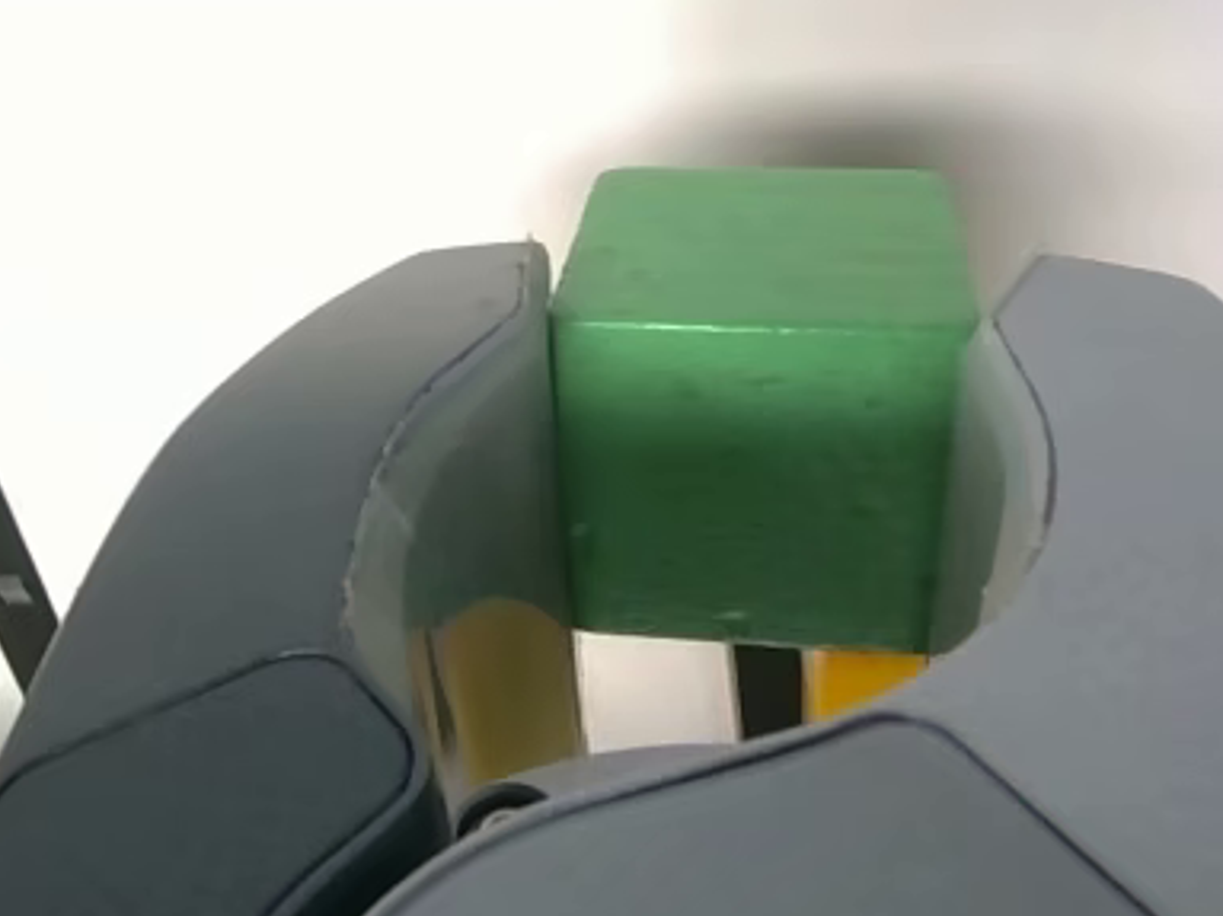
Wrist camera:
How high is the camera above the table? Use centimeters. 23.5 cm
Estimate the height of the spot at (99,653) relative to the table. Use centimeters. 17.9 cm
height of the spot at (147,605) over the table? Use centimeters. 17.5 cm
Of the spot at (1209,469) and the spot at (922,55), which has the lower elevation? The spot at (922,55)
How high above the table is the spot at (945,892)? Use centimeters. 19.6 cm
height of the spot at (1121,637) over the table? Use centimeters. 18.0 cm
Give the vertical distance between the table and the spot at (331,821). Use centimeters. 19.0 cm
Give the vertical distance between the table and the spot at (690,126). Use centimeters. 0.0 cm
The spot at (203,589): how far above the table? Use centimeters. 17.3 cm
